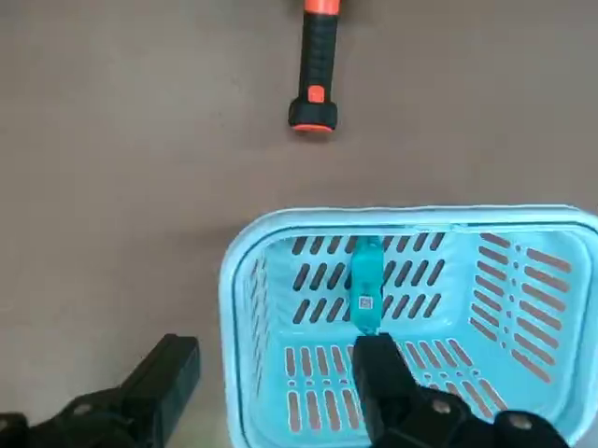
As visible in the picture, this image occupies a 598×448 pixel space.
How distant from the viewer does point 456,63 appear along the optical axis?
41.4cm

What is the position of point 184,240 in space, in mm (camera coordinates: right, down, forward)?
(-141, 15, 435)

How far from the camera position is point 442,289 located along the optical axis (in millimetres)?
478

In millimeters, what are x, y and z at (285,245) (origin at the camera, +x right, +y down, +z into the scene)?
(-20, 21, 445)

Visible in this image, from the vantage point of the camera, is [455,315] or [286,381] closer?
[286,381]

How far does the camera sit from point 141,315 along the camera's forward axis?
452 millimetres

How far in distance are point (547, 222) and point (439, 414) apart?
25.3 cm

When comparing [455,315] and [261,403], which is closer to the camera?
[261,403]

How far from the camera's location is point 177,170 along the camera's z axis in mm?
415

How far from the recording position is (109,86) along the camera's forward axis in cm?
38.8

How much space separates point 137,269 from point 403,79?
38.6cm

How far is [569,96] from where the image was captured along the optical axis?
0.43 m

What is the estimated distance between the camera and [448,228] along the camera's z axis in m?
0.28

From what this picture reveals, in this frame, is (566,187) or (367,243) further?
(566,187)

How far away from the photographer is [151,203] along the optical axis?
0.42 metres

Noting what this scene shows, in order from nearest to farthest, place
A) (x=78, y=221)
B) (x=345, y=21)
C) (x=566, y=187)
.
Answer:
(x=345, y=21), (x=78, y=221), (x=566, y=187)

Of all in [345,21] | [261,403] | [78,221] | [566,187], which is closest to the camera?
[261,403]

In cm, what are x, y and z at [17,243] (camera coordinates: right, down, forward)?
(-33.3, 1.8, 41.9)

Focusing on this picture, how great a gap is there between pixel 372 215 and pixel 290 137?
19.2cm

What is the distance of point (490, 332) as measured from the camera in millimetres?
431

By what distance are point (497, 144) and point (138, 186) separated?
433 mm

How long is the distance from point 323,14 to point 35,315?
0.47 metres

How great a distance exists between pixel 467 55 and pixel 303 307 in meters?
0.36
